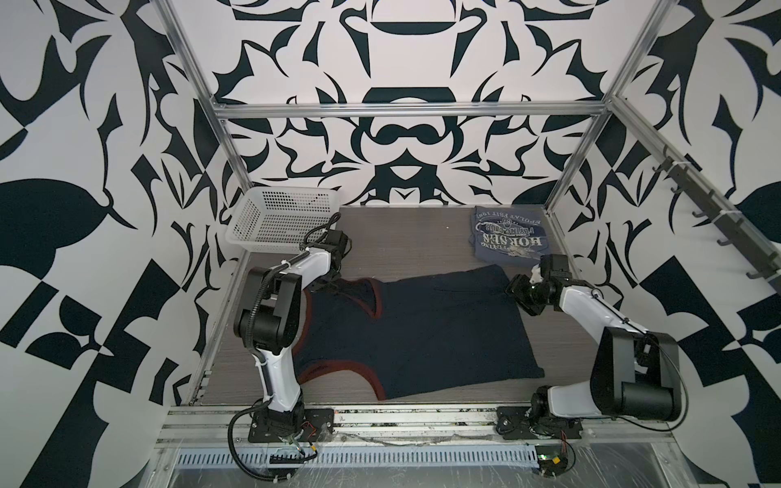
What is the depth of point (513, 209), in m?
1.252
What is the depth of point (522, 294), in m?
0.826
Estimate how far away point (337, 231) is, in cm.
84.5
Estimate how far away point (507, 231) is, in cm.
113.1
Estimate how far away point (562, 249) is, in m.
1.163
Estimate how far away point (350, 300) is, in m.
0.958
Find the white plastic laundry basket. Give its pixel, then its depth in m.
(280, 221), 1.181 m
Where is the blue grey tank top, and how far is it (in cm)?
(504, 235), 111.5 cm
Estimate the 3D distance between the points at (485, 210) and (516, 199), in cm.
17.9
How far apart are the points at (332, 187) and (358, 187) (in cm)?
10.3
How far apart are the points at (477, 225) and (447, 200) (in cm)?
19.4
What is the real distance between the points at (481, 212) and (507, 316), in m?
0.406
